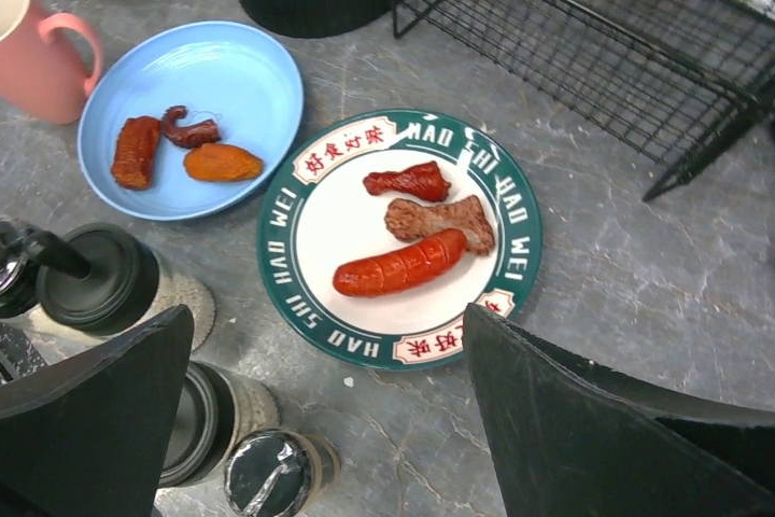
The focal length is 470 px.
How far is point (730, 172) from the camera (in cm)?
32.9
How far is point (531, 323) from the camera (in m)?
0.32
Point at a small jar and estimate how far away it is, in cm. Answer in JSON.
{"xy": [280, 474], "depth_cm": 20.7}
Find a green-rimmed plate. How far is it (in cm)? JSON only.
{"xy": [285, 232], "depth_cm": 35.3}
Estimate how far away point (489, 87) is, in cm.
38.5
